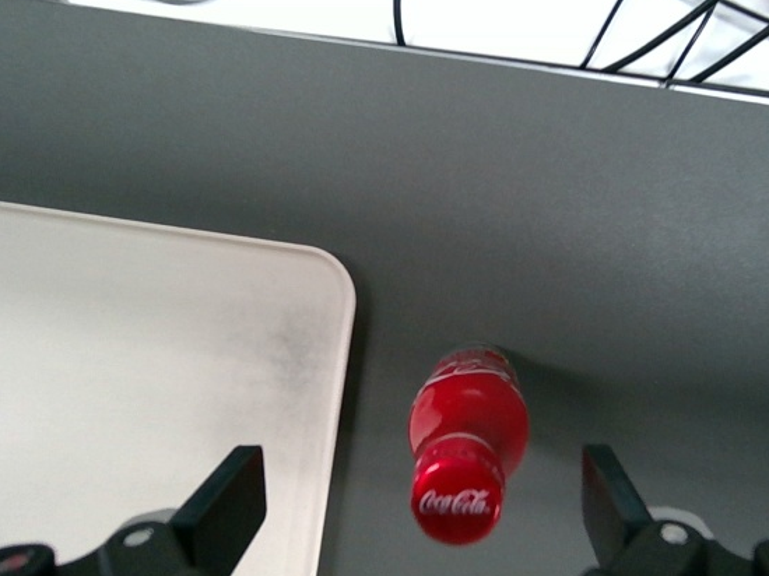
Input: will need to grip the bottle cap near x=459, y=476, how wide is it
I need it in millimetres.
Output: about 26 millimetres
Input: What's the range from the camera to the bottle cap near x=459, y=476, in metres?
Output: about 0.154 metres
